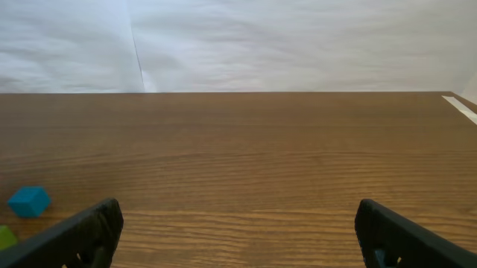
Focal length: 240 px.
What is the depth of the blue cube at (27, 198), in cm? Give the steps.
True size ≈ 4.0 cm
Edges: (19, 190), (41, 212)
Size in the image = √((41 - 19)² + (212 - 190)²) = 31 px
Depth = focal length × true size / size in the image = 240 × 4.0 / 31 = 31.0 cm
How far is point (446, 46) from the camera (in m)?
0.573
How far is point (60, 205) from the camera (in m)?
0.320
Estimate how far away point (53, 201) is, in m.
0.327
